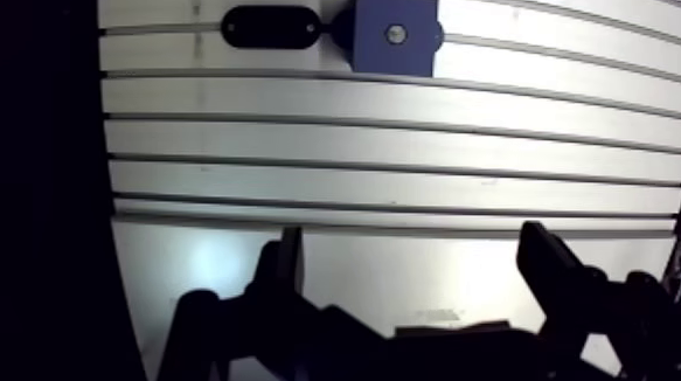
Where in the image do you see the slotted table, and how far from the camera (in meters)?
(402, 134), 0.489 meters

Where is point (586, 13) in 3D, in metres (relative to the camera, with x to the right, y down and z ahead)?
(0.288, -0.205, 0.436)

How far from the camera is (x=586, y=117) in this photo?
1.579 feet

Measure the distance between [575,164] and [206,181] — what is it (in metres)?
0.449

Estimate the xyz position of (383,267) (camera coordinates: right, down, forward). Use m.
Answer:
(0.053, 0.093, 0.542)

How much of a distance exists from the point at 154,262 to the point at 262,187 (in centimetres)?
17.6

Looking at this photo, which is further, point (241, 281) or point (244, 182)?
point (241, 281)

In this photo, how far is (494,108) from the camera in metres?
0.478

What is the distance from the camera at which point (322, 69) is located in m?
0.462

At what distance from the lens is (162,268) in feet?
1.755

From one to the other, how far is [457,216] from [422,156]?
90 millimetres

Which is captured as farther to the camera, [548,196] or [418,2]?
[548,196]

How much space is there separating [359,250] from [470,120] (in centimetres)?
19.9

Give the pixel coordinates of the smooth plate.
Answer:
[355, 265]

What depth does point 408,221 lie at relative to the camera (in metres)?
0.529

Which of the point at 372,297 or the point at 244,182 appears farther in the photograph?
the point at 372,297

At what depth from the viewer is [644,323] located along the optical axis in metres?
0.109

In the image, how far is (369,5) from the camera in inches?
14.64

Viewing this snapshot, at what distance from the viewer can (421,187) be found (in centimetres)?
51.3
